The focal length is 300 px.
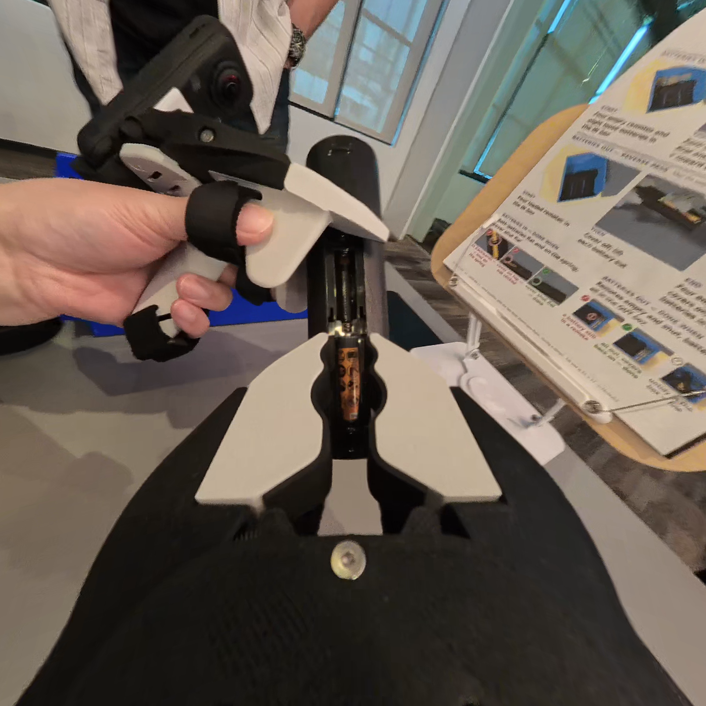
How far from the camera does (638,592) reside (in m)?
0.305

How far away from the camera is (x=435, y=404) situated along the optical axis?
0.089 metres

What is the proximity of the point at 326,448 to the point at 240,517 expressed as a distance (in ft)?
0.078

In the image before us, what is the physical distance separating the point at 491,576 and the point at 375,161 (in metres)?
0.190

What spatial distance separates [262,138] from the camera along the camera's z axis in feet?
2.031

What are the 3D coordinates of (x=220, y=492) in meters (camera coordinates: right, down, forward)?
(-0.029, 0.031, 0.065)

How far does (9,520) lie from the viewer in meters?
0.187

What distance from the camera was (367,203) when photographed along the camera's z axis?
0.530ft

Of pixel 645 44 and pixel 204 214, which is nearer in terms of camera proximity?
pixel 204 214

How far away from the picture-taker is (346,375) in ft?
0.452

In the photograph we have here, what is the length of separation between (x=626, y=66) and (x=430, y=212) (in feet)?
10.898

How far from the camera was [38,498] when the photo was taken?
7.84 inches

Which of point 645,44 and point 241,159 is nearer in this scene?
point 241,159

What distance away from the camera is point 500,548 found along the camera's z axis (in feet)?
0.180

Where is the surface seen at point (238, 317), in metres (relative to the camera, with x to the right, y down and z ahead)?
(-0.144, -0.045, 0.373)

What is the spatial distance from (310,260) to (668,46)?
1.436ft

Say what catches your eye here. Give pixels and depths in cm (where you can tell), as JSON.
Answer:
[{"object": "white stand", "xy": [496, 401], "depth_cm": 44.2}, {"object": "instruction board", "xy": [611, 267], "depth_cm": 28.2}, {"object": "blue bin", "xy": [259, 311]}, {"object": "grey table", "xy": [114, 439], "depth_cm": 24.1}, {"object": "orange AAA battery", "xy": [349, 382], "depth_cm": 13.8}, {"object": "remote", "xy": [343, 179]}]

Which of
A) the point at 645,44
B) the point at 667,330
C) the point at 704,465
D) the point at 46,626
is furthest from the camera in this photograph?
the point at 645,44
